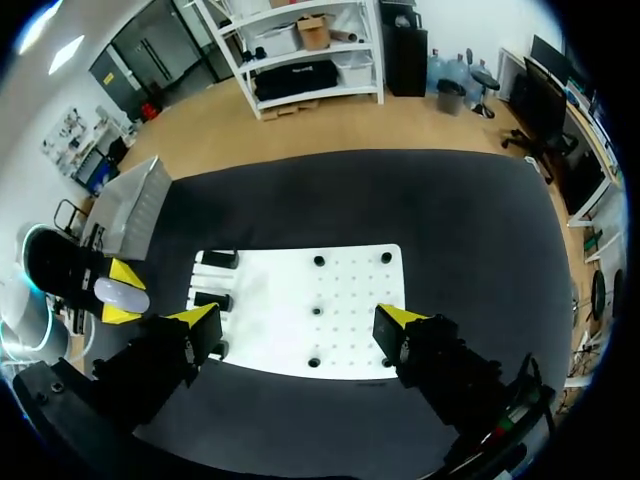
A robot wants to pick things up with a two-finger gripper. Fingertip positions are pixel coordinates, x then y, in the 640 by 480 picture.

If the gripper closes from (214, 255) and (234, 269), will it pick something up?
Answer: No

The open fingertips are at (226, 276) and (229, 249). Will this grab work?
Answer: Yes

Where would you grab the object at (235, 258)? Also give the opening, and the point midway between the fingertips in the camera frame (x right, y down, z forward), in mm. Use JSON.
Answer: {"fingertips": [[222, 277], [225, 248]], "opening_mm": 44, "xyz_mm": [-116, 41, 283]}

